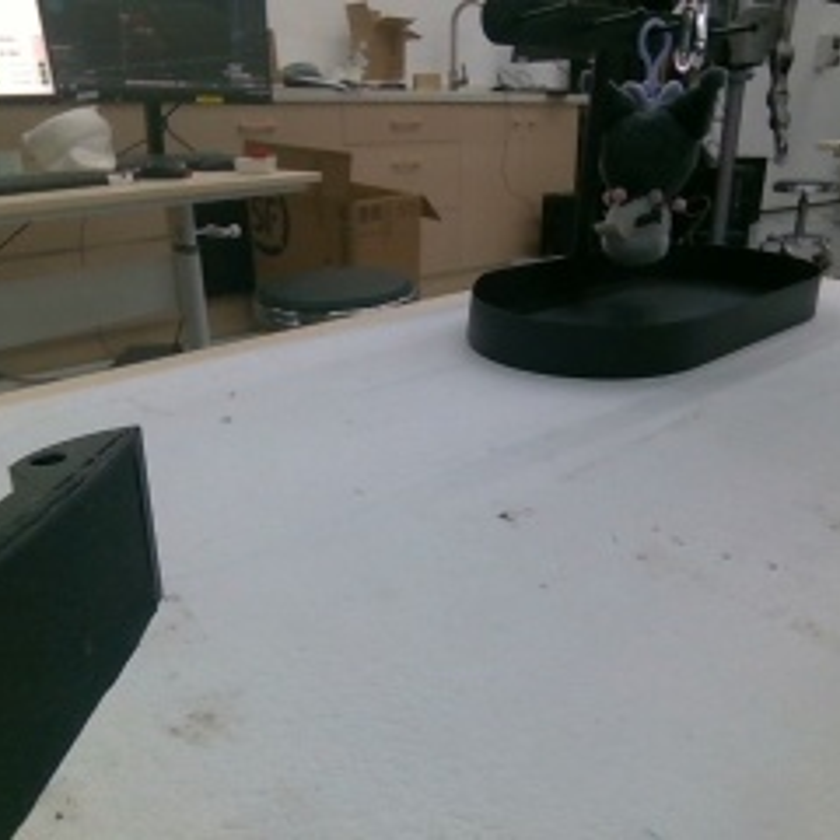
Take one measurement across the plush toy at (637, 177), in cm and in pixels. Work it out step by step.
Physical size ≈ 12.1 cm
Endpoints: (613, 260), (665, 86)
Apparent size = √((665 − 613)² + (260 − 86)²) = 182 px
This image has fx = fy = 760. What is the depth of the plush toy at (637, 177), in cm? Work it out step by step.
Distance from the camera = focal length × physical size / apparent size = 760 × 12.1 / 182 = 50.5 cm
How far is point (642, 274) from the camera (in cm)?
62.8
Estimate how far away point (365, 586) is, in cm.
23.6
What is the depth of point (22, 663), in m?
0.062
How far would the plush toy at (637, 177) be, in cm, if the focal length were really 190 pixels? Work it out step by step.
Distance from the camera = focal length × physical size / apparent size = 190 × 12.1 / 182 = 12.6 cm
